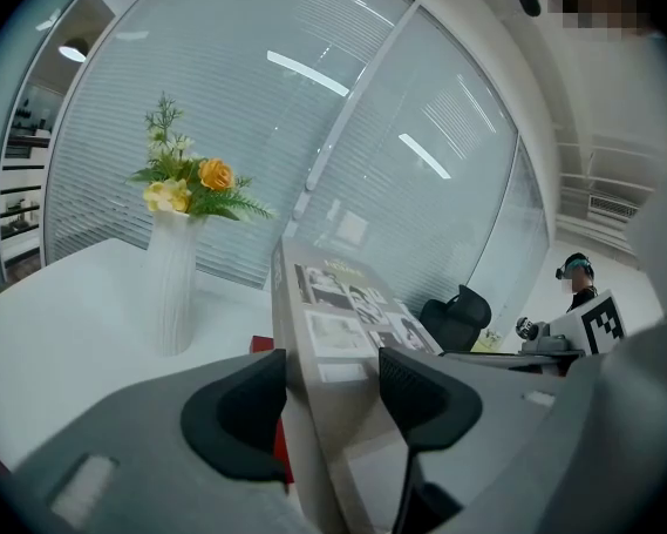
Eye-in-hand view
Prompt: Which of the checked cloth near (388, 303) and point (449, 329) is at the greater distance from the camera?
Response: checked cloth not visible

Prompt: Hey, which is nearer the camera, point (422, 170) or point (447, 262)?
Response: point (422, 170)

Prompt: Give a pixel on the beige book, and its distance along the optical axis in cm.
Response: (345, 320), 12 cm

